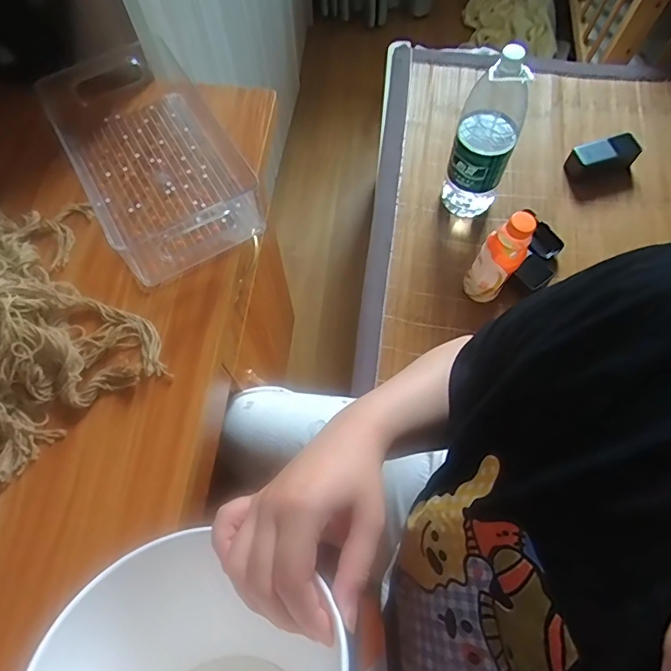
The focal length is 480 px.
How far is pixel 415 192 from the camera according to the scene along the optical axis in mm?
941

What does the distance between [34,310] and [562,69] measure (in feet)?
3.604

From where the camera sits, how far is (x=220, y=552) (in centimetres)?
30.4

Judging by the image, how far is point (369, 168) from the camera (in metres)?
1.424

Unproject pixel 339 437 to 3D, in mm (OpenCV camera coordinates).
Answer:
(3, 71, 334)

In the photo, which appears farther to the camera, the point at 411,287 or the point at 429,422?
the point at 411,287

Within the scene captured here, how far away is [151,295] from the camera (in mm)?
501

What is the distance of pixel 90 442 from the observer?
445mm

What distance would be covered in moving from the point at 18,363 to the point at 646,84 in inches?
47.32

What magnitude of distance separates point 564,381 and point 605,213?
815 mm

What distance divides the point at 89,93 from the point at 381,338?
1.772 feet

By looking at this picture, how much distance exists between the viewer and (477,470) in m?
0.309

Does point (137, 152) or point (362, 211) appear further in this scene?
point (362, 211)

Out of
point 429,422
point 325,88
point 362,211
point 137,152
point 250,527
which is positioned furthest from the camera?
point 325,88

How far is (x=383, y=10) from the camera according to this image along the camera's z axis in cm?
168.2

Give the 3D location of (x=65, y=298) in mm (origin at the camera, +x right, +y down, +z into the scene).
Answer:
(-271, -37, 480)

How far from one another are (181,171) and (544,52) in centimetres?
158.7

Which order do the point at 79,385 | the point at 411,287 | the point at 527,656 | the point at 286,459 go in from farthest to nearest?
the point at 411,287, the point at 286,459, the point at 79,385, the point at 527,656

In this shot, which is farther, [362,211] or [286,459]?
[362,211]

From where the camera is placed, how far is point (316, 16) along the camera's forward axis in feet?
5.546

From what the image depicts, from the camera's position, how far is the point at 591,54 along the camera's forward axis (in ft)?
4.115

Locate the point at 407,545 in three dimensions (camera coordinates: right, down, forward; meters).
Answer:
(0.053, 0.155, 0.353)

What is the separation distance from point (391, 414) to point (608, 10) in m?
1.450
